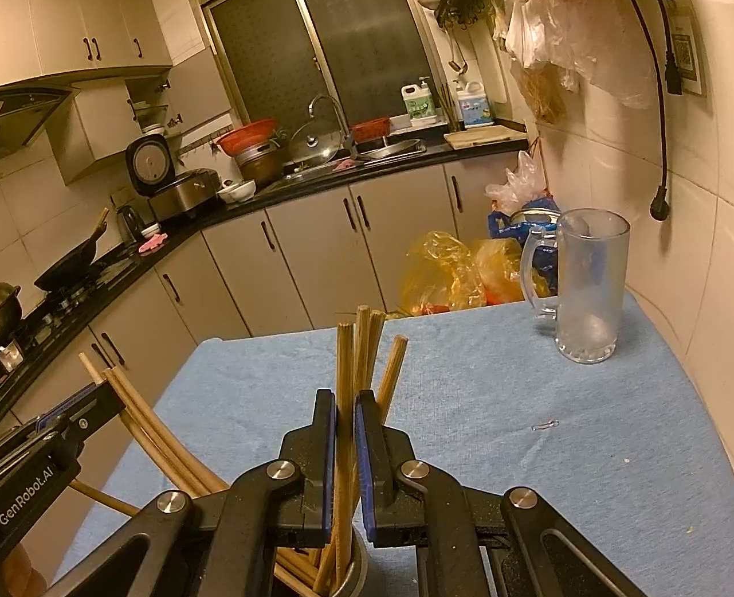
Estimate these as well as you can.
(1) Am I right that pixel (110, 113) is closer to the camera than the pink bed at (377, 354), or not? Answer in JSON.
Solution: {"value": null}
